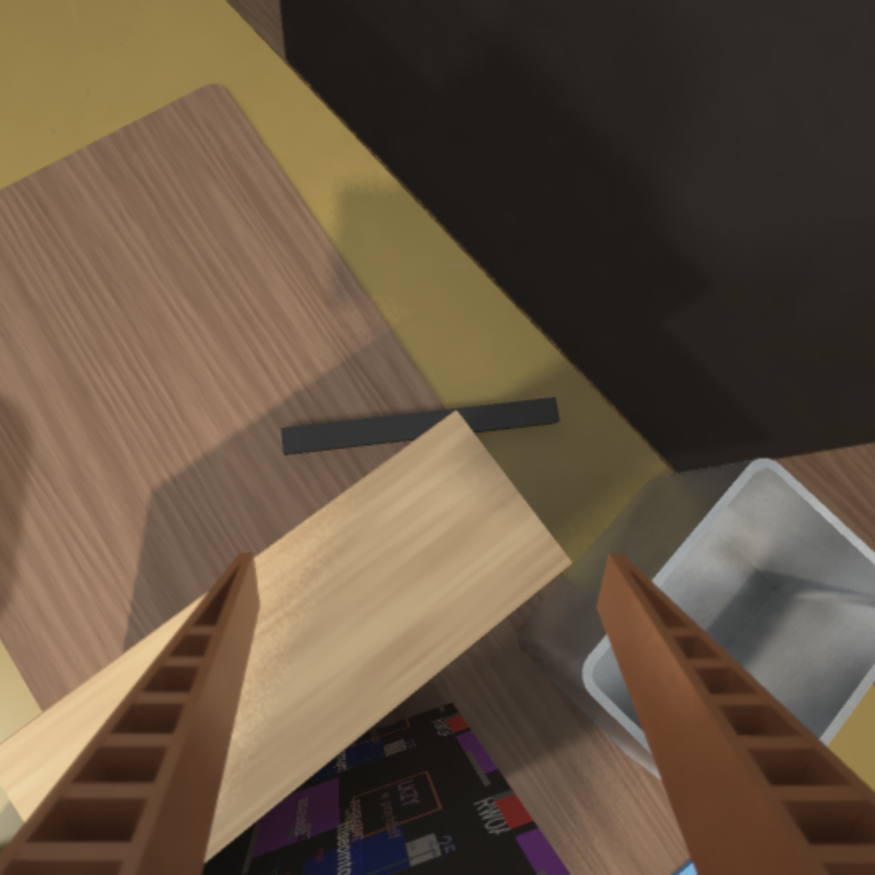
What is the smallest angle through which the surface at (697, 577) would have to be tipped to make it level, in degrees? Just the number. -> 0
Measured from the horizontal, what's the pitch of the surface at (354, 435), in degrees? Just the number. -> 0
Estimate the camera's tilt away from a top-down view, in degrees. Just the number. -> 14
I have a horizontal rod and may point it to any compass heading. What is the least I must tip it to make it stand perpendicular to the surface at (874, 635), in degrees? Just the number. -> 0
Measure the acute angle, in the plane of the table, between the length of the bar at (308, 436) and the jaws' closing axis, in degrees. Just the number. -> 8
